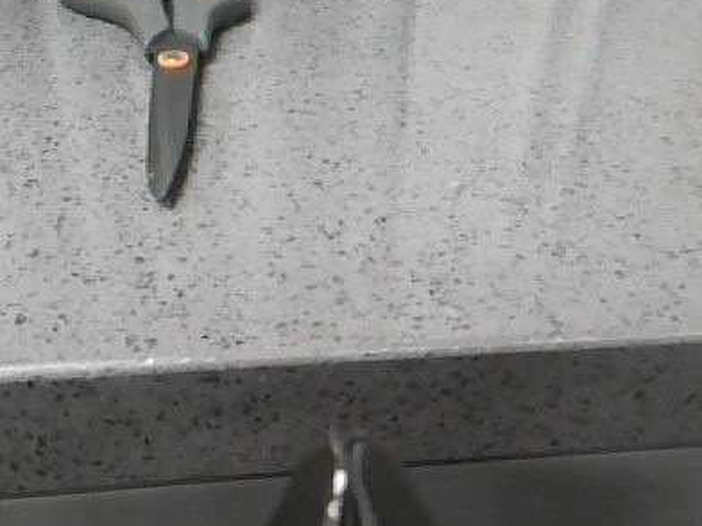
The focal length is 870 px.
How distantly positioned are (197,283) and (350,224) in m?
0.048

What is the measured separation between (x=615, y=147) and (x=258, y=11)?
0.164 metres

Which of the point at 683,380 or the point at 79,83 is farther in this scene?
the point at 79,83

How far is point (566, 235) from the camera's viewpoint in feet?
0.802

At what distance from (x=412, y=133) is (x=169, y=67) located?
0.087 meters

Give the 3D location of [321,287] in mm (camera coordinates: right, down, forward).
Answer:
(-7, 6, 221)

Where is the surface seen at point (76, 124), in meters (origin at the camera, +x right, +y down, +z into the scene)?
(-0.088, -0.045, 0.283)

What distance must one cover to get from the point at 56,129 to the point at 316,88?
0.090m

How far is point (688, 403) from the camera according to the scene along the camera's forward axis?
225 mm

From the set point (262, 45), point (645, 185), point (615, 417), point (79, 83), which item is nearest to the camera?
point (615, 417)

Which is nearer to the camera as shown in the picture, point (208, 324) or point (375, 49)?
point (208, 324)

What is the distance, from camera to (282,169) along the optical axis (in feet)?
0.876

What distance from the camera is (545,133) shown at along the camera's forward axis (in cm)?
29.2

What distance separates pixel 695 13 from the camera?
0.390 meters

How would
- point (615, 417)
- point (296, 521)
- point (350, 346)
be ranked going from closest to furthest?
point (296, 521), point (350, 346), point (615, 417)

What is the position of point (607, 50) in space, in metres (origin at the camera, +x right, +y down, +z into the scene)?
(0.102, -0.084, 0.351)

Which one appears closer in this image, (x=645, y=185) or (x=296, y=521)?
(x=296, y=521)

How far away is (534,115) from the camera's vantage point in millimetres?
303

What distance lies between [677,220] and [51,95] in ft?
0.674

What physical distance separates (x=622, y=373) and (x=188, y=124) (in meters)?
0.150

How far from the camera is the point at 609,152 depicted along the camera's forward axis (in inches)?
11.14

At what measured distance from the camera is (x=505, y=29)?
0.365 meters

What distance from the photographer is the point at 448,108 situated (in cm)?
30.4
